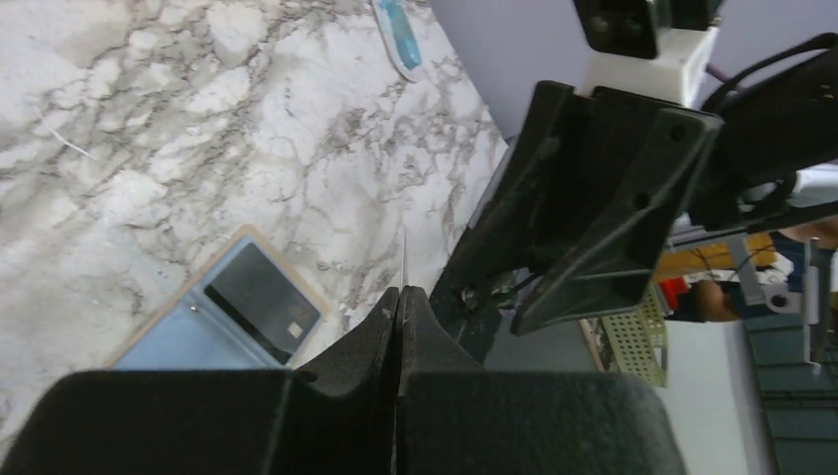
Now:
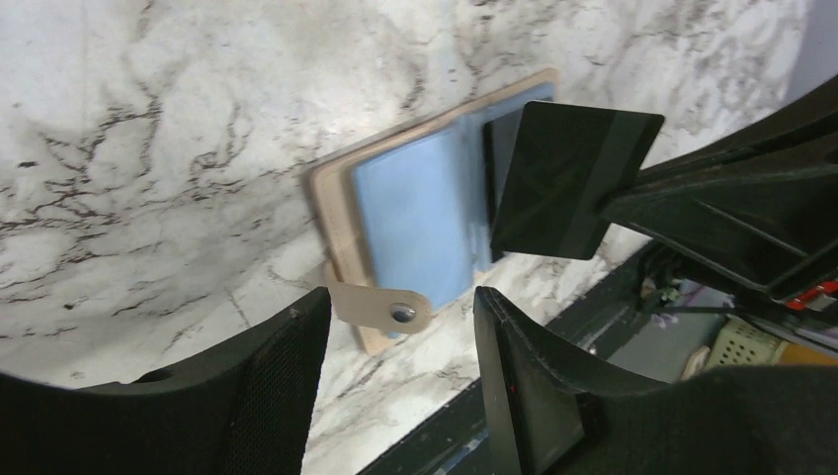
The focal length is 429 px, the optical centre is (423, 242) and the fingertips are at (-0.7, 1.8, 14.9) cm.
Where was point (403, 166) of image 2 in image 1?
[150, 350]
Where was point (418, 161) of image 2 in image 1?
[162, 340]
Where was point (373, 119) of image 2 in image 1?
[111, 335]
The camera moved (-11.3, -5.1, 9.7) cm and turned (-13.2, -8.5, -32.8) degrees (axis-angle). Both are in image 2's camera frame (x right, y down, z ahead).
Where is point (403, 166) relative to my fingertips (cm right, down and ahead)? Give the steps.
Same point in image 1: (150, 350)
Lens distortion: small
Corrected for the turn = (150, 350) rotated by (13.2, 8.5, 32.8) degrees = (241, 115)
Shift in x = 241 - 403 = -162 px
Pixels from centre = 241 - 423 = -182 px
Depth = (focal length · move right - pixels from centre · move ahead) / shift = (429 · (-11.3) - (-182) · 9.7) / (-162) = (-4847.7 - (-1765.4)) / (-162) = -3082.3 / (-162) = 19.0 cm
Right of the camera = (x - centre x) · depth / focal length = (403 - 423) · 19.0 / 429 = -0.9 cm
Down from the camera = (y - centre y) · depth / focal length = (166 - 242) · 19.0 / 429 = -3.4 cm
From the fingertips = (right, down, depth) - fingertips = (-0.9, -3.4, 19.0) - (-0.7, 1.8, 14.9) = (-0.2, -5.2, 4.1) cm
Between the fingers? no
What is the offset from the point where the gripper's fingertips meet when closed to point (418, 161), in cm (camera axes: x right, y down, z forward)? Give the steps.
Same point in image 1: (162, 340)
Lens distortion: small
Corrected for the turn = (162, 340) rotated by (13.2, 8.5, 32.8) degrees = (254, 112)
Shift in x = 254 - 418 = -164 px
Pixels from centre = 254 - 423 = -169 px
Depth = (focal length · move right - pixels from centre · move ahead) / shift = (429 · (-11.3) - (-169) · 9.7) / (-164) = (-4847.7 - (-1639.3)) / (-164) = -3208.4 / (-164) = 19.6 cm
Right of the camera = (x - centre x) · depth / focal length = (418 - 423) · 19.6 / 429 = -0.2 cm
Down from the camera = (y - centre y) · depth / focal length = (161 - 242) · 19.6 / 429 = -3.7 cm
From the fingertips = (right, down, depth) - fingertips = (-0.2, -3.7, 19.6) - (-0.7, 1.8, 14.9) = (0.5, -5.5, 4.7) cm
Between the fingers? no
